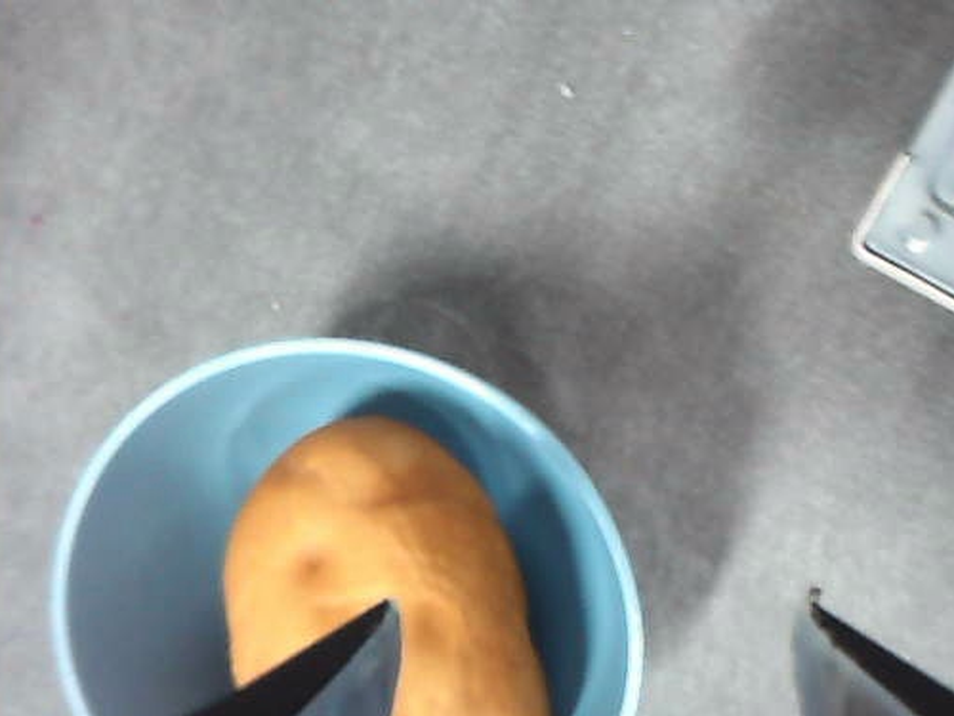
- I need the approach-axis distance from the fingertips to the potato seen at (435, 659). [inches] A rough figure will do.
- 1in more.
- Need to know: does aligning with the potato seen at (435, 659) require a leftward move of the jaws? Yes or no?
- Yes.
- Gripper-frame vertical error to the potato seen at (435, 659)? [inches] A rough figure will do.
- Shift 1in down.
